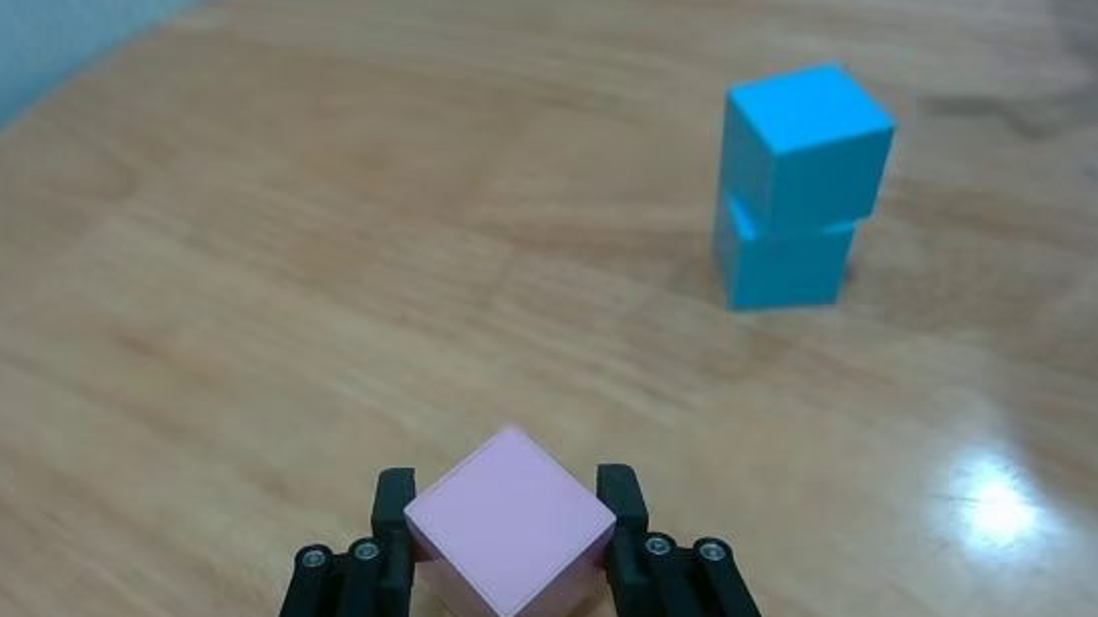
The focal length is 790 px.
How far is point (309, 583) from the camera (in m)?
0.142
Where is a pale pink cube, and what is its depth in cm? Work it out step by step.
Position in the image: (510, 529)
Edge pixels: (457, 466), (569, 611)
Size in pixels = √((569 − 457)² + (611 − 466)²) = 183 px
True size ≈ 3.7 cm
Distance from the camera = focal length × true size ÷ size in pixels = 790 × 3.7 ÷ 183 = 16.0 cm
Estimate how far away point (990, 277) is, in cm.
22.5
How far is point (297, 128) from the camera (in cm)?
33.7
